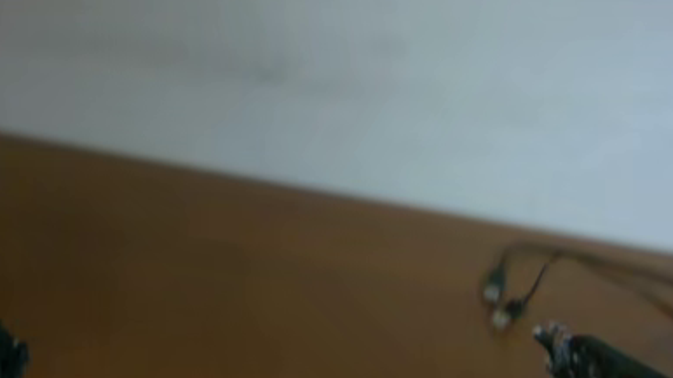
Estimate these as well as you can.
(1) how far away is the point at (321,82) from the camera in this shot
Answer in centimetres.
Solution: 60.9cm
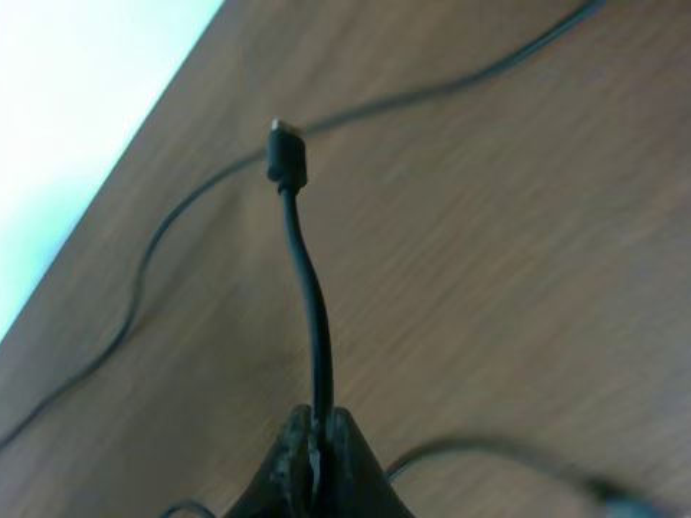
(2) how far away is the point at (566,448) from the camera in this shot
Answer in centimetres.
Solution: 19.0cm
